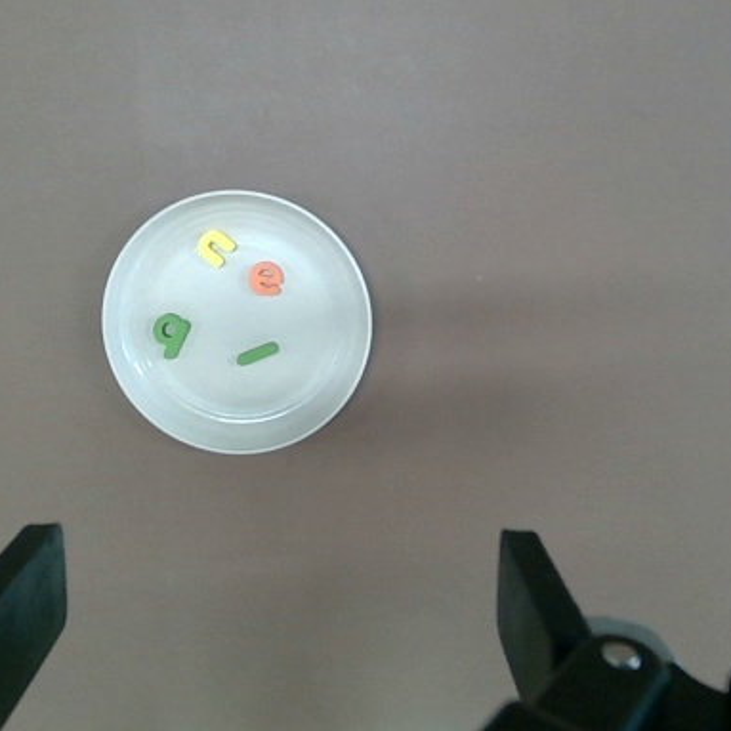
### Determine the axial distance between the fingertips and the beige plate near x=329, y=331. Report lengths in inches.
15.6 inches

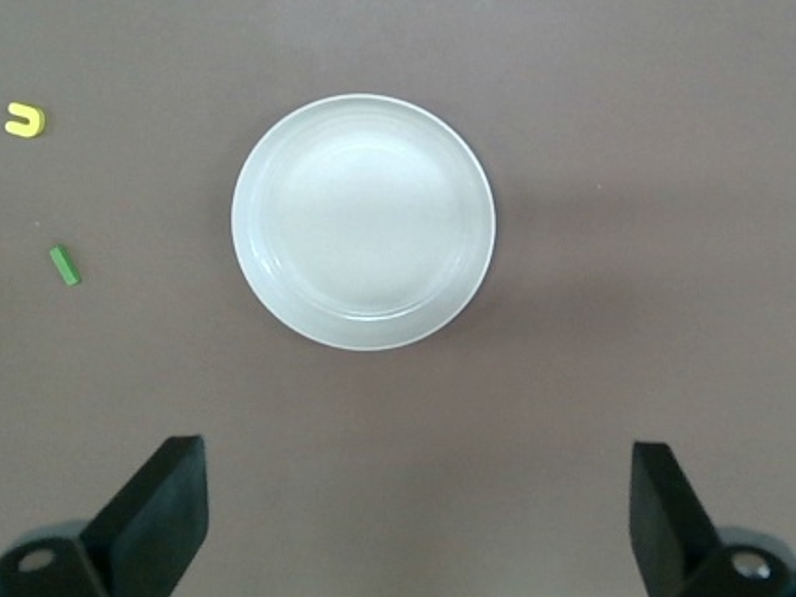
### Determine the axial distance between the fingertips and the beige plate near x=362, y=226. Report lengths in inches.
15.9 inches

